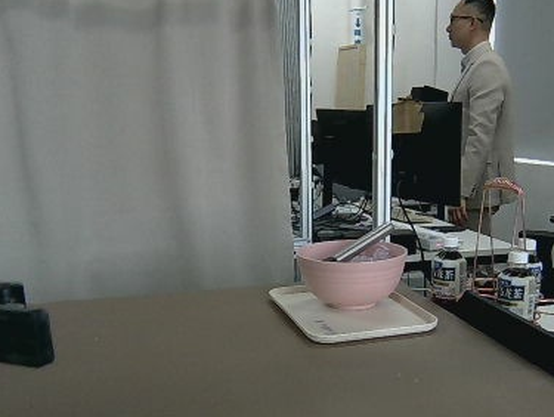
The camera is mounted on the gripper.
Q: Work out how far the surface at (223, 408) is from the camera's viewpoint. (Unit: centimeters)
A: 80
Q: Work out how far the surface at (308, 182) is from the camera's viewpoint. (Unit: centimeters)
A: 197
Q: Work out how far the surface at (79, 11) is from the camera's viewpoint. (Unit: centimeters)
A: 179
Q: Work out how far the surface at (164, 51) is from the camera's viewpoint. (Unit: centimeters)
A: 184
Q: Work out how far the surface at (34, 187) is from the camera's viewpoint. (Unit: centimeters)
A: 181
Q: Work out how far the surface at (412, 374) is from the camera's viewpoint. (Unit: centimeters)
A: 88
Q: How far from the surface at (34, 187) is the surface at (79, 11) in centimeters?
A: 45
